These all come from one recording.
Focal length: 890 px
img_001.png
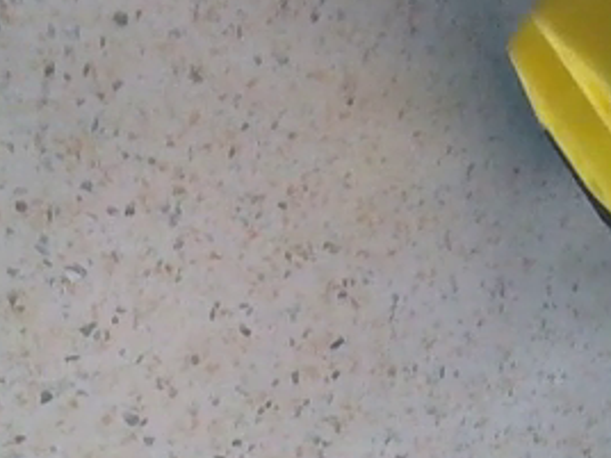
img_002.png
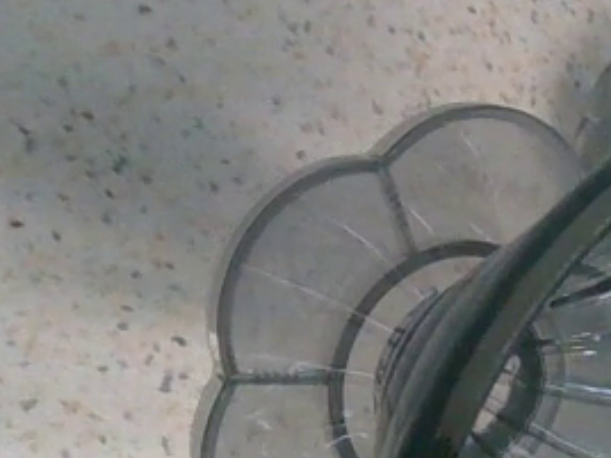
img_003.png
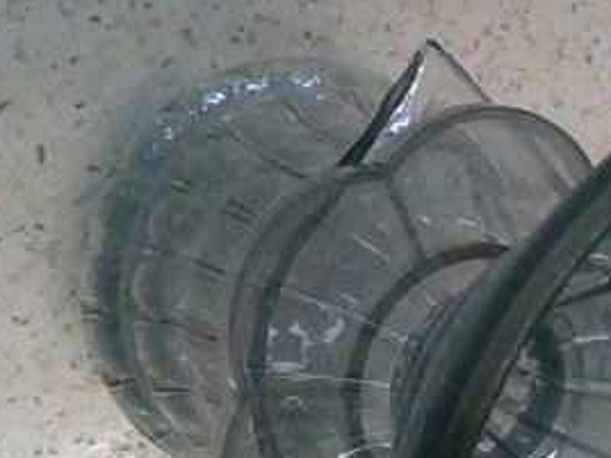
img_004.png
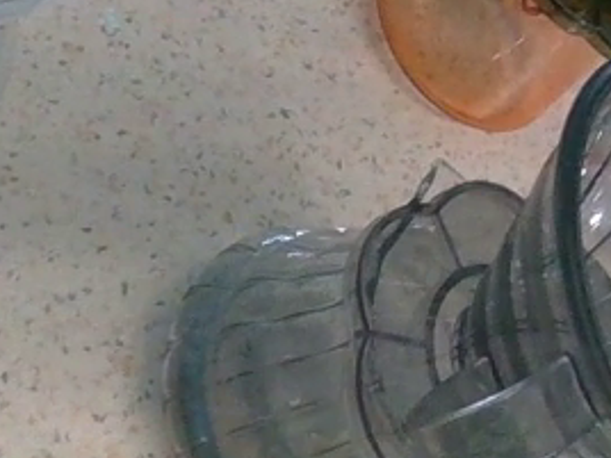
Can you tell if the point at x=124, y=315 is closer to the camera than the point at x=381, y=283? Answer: no
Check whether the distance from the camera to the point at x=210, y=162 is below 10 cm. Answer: no
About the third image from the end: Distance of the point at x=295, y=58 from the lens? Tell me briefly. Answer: About 22.1 cm from the camera.
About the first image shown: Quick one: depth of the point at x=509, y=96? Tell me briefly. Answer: Looks like 31.8 cm.
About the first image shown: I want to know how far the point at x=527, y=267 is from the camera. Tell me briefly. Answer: Roughly 32.5 cm from the viewpoint.
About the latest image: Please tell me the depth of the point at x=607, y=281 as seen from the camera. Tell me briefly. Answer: Somewhere near 22.7 cm.
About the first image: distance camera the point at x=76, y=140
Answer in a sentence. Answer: Its depth is about 21.2 cm.
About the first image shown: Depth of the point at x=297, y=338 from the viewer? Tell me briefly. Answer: 25.5 cm.
